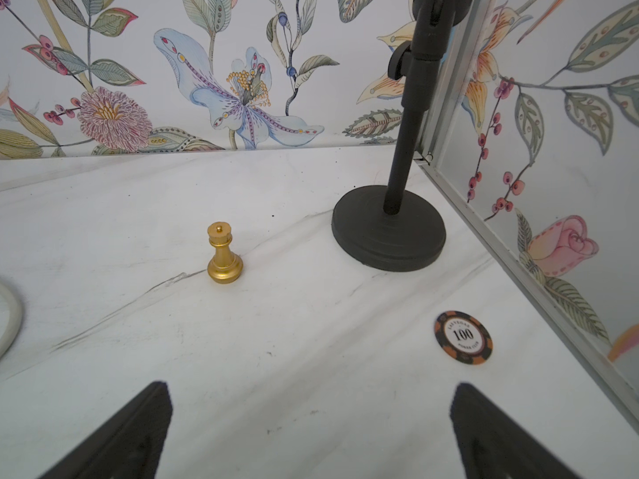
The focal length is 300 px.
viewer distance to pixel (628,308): 26.2 centimetres.
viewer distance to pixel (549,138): 32.2 centimetres.
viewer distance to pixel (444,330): 23.2 centimetres.
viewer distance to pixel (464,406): 9.5 centimetres.
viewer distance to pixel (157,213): 30.6 centimetres.
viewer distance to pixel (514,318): 24.5 centimetres.
